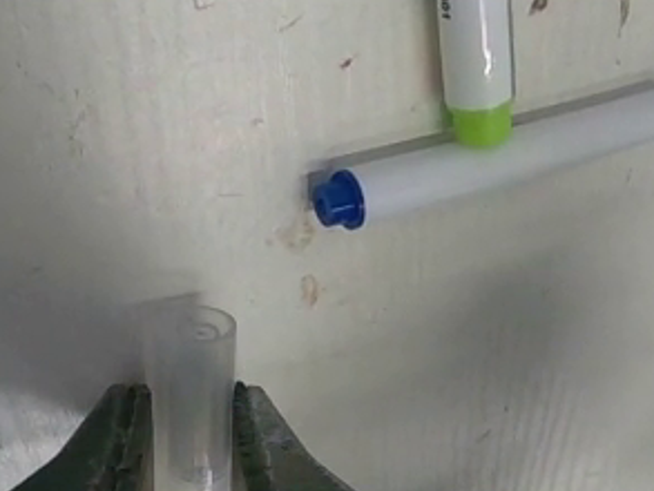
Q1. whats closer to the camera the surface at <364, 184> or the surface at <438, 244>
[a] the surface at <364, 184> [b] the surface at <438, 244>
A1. a

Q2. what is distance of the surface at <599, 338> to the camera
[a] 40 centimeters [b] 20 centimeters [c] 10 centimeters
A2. b

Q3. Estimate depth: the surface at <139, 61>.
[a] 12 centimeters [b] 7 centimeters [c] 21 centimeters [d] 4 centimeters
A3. a

